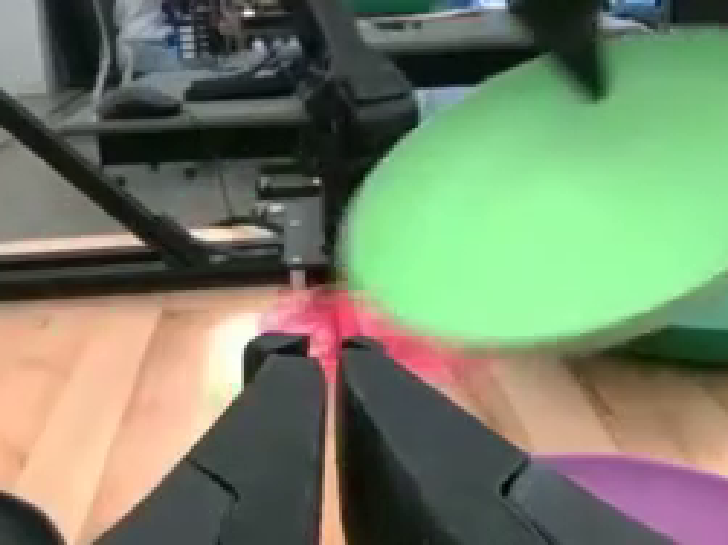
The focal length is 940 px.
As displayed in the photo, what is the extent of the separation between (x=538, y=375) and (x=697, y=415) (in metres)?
0.09

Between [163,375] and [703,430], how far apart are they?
0.32 meters

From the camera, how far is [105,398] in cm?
58.2

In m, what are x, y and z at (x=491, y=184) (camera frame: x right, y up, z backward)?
(0.076, 0.055, -0.589)

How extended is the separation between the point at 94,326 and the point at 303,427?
2.126 ft

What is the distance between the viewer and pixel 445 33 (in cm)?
128.7

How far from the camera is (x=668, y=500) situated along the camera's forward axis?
0.43 m

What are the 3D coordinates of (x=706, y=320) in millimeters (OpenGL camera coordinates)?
(223, -30, -656)

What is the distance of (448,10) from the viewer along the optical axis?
156.2cm

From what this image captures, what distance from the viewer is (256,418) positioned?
8.3cm

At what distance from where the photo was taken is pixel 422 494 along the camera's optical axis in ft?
0.24

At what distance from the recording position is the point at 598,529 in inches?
2.68

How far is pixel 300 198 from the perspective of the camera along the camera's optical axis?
866 millimetres

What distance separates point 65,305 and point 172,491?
71.0 cm

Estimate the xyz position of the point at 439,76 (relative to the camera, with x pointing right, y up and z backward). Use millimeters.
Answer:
(95, 258, -1242)

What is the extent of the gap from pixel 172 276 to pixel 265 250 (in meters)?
0.08

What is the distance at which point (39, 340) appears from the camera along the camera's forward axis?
678 mm
